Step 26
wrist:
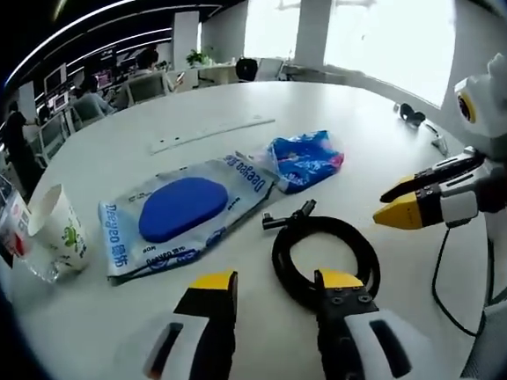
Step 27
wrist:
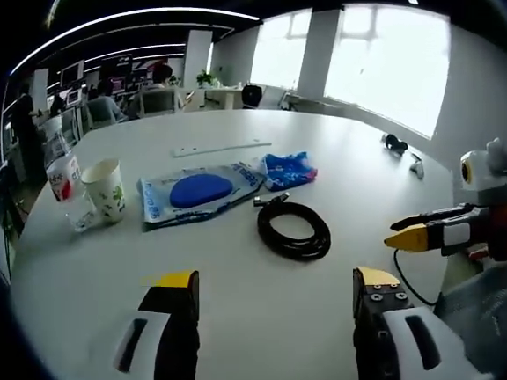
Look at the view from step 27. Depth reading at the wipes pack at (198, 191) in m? 0.296 metres
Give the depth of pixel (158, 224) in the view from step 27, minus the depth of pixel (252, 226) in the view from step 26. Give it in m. 0.044 metres
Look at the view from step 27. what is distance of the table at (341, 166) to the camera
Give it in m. 0.489 metres
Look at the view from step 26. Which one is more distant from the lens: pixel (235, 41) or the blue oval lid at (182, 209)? pixel (235, 41)
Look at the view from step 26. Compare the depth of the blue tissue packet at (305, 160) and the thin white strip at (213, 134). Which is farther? the thin white strip
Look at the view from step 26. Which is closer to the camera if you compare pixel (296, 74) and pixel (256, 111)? pixel (256, 111)
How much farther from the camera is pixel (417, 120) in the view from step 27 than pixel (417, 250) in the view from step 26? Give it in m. 1.264 metres
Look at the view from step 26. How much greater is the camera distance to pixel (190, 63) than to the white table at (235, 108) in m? 2.190 metres
